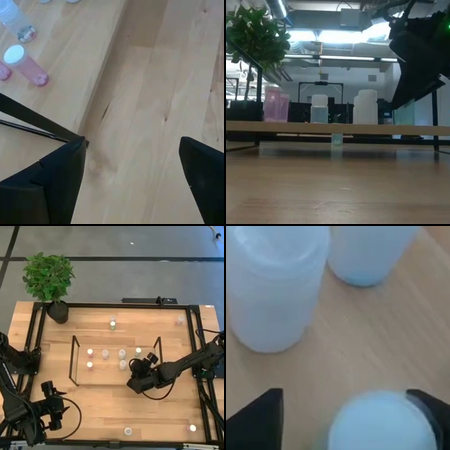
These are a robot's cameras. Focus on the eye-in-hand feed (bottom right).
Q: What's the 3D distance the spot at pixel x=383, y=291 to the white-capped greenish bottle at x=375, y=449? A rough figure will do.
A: 106 millimetres.
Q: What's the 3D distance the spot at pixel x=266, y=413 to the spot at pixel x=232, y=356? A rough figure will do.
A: 69 millimetres.
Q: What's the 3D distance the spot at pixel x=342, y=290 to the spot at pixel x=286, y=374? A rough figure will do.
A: 51 millimetres.
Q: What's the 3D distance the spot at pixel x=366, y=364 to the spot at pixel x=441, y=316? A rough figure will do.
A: 49 millimetres.
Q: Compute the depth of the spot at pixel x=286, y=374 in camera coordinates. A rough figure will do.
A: 146 millimetres.
